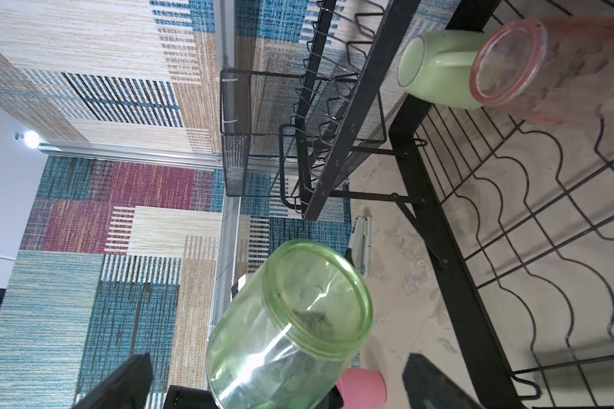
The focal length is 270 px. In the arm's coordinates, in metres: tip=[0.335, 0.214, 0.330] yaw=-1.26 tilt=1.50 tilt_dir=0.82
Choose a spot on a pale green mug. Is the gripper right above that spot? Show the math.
Pale green mug: at (437, 61)
Going straight down, the gripper lands: right of the image
Offset right in the image ≈ -0.028 m
Offset up in the image ≈ 0.304 m
Image right, in the arm's axes = (cos(yaw), sin(yaw)) = (cos(-1.26), sin(-1.26)) = (0.306, -0.952)
Image up, in the arm's axes = (-sin(yaw), cos(yaw)) = (0.952, 0.306)
Move = offset right × image right + offset up × image up = -0.028 × (0.306, -0.952) + 0.304 × (0.952, 0.306) = (0.281, 0.120) m
Goal = tip + move = (0.335, 0.214) + (0.281, 0.120) = (0.616, 0.334) m
Length of the move = √(0.281² + 0.120²) = 0.306 m
Lined up (within 0.02 m)? 0.306 ≥ 0.02, so no
